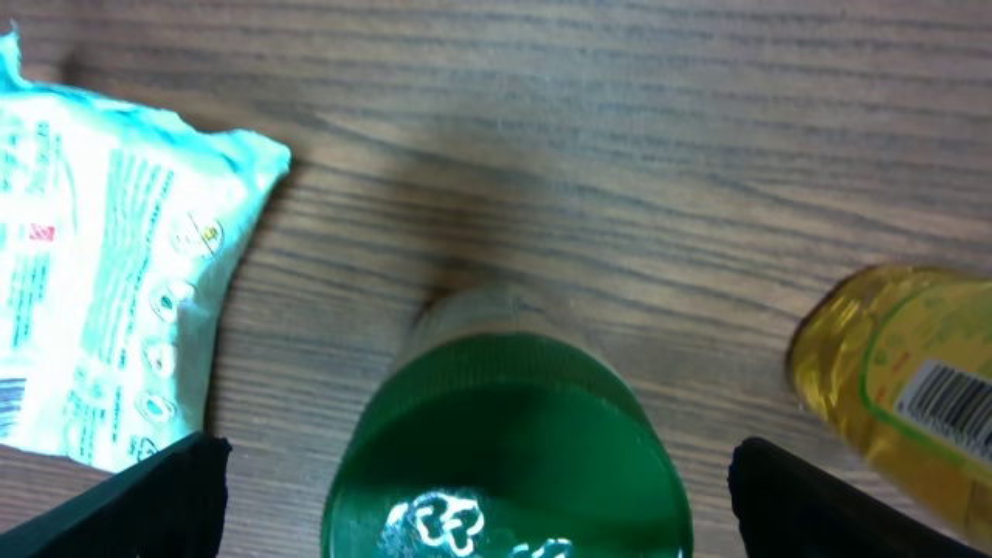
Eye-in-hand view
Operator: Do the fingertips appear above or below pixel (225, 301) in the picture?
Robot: below
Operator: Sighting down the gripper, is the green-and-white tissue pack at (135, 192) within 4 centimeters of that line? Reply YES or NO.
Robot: NO
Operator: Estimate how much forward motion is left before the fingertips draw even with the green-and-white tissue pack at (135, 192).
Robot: 5 centimeters
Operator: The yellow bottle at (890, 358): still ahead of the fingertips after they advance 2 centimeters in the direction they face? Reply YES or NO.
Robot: YES
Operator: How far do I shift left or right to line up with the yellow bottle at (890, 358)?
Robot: 11 centimeters to the right
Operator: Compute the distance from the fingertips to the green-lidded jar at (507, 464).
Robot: 3 centimeters
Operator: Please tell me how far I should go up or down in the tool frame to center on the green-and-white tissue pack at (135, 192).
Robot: 4 centimeters up
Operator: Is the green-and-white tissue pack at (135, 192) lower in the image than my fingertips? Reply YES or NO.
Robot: NO
